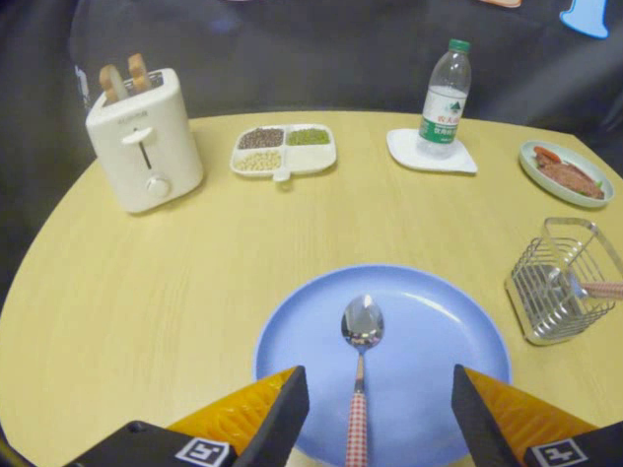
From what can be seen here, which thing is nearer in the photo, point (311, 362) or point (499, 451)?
point (499, 451)

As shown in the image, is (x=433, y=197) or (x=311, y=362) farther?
(x=433, y=197)

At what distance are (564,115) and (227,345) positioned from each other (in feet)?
3.077

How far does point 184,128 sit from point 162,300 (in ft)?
0.753

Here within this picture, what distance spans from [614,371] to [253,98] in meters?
0.842

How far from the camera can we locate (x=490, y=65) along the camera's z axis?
22.05 inches

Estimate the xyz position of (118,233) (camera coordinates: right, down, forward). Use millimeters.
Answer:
(-264, -4, 381)

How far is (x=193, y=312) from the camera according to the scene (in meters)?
0.294

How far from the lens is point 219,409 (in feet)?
0.340

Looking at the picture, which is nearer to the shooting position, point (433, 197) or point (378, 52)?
point (433, 197)

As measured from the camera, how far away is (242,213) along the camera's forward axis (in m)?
0.399

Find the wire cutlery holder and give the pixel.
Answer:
[565, 283]

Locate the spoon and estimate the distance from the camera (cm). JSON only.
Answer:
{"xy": [359, 372], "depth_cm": 23.1}

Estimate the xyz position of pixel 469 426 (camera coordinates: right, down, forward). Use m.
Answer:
(0.057, 0.088, 0.094)

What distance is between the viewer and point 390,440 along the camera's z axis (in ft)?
0.618

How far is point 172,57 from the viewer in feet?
1.909

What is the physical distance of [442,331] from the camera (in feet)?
0.843

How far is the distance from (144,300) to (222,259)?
10.2 centimetres

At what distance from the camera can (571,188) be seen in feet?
1.347
